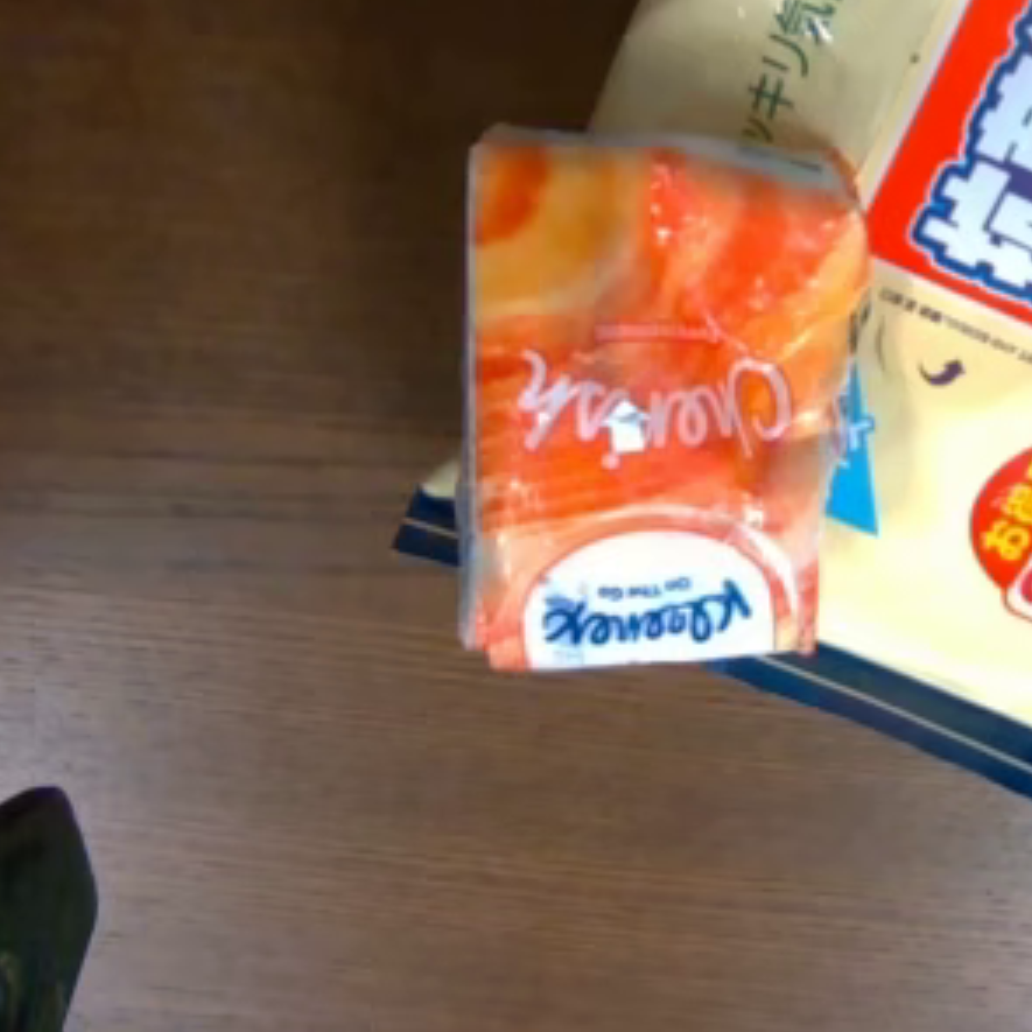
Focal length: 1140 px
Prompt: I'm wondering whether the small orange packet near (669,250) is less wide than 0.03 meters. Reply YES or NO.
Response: NO

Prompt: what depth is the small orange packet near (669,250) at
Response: Roughly 14.8 centimeters.

